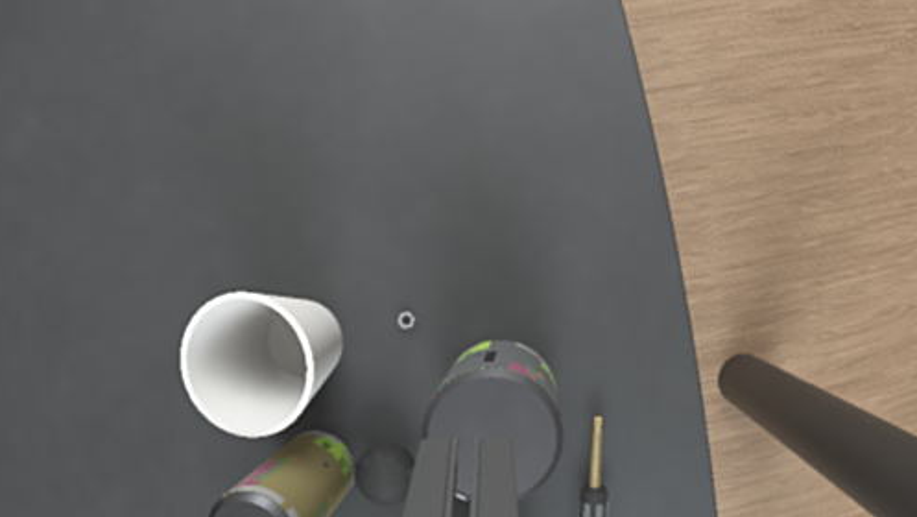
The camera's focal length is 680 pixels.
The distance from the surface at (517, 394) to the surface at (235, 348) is 18.9 centimeters.
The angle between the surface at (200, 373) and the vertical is 7 deg.
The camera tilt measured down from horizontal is 84 deg.
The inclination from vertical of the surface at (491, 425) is 90 deg.
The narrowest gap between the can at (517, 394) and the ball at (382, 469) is 3.2 centimeters.
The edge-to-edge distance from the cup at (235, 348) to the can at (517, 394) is 6.3 centimeters.
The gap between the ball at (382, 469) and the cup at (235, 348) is 5.3 centimeters.
